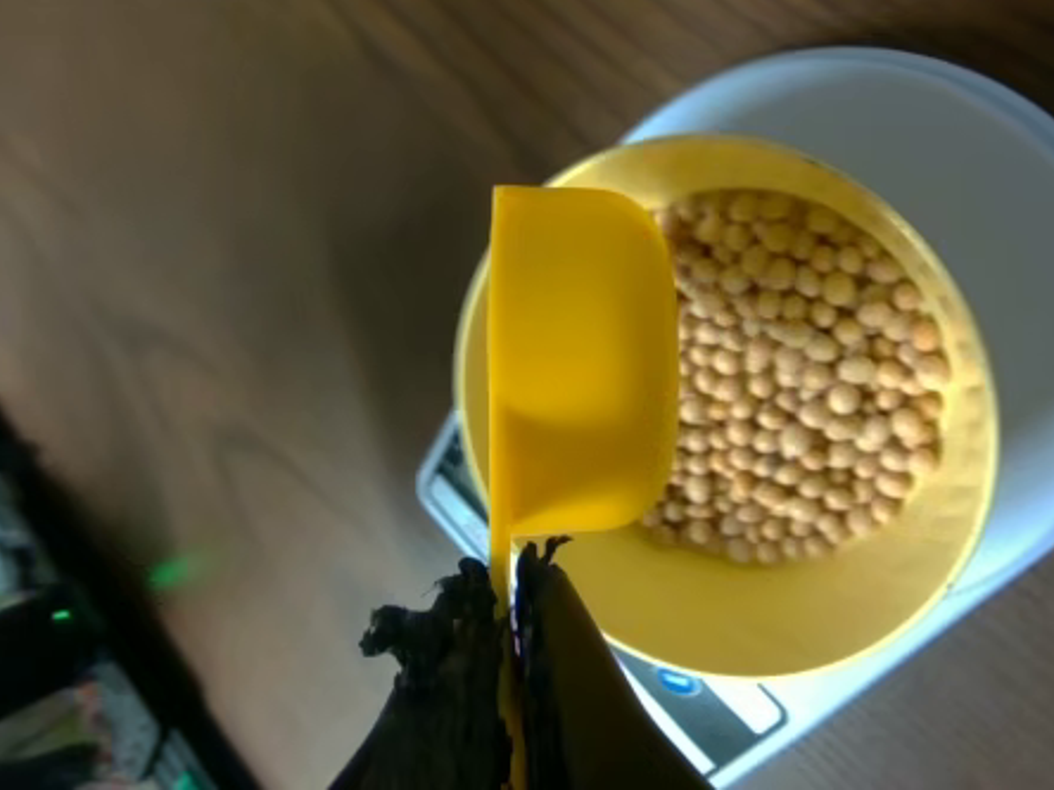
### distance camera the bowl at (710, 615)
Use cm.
Roughly 18.5 centimetres.

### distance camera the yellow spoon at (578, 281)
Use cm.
Roughly 11.9 centimetres.

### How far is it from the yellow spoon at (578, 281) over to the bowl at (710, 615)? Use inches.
The distance is about 4.2 inches.

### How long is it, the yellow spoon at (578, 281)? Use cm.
Roughly 5.4 centimetres.

